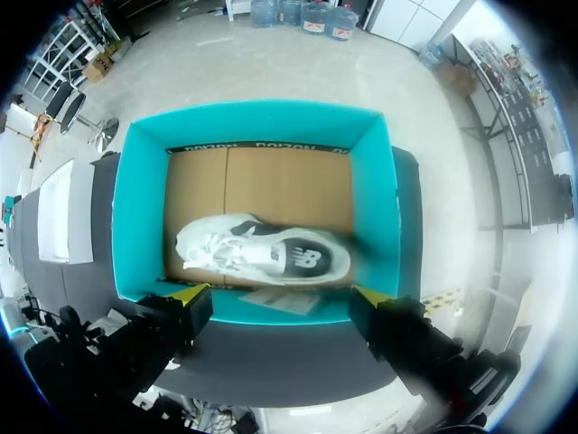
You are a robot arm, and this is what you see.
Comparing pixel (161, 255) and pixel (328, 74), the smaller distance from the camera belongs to pixel (161, 255).
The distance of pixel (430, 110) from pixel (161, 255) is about 846 mm.
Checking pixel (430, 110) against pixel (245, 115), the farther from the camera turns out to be pixel (430, 110).
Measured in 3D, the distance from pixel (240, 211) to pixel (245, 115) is 176 mm.
